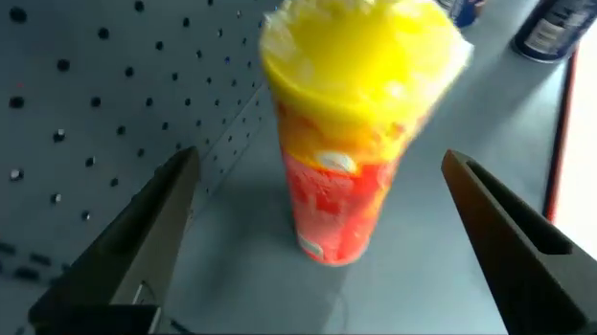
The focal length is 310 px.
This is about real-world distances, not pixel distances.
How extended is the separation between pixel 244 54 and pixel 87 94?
0.14m

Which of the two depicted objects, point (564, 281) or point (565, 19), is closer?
point (564, 281)

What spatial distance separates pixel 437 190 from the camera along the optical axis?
0.992 feet

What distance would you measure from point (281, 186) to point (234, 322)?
0.13 meters

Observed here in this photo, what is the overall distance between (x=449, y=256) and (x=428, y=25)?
221mm

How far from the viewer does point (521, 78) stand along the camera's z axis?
0.37 metres

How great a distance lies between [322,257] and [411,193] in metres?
0.11

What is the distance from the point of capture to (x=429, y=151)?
12.84 inches

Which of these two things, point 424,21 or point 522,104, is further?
point 522,104

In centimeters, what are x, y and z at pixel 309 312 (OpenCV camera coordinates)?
(0.9, 11.9, 25.6)

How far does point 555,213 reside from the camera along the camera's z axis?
11.05 inches

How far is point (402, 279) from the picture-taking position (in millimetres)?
263

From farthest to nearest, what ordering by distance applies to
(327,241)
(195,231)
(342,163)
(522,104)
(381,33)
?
(522,104), (195,231), (327,241), (342,163), (381,33)

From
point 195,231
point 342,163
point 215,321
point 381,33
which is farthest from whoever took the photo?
point 195,231

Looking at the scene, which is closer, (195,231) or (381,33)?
(381,33)

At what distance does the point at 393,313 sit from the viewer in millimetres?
250

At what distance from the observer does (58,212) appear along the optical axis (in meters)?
0.18

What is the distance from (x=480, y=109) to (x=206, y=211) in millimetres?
314

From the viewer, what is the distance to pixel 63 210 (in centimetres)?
18.1

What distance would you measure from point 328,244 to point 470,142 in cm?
20.5

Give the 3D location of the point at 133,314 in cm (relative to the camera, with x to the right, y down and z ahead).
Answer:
(-3.4, 3.0, 6.4)

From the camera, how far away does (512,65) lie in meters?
0.38

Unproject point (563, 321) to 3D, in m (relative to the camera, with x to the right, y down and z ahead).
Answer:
(0.059, 0.034, 0.069)
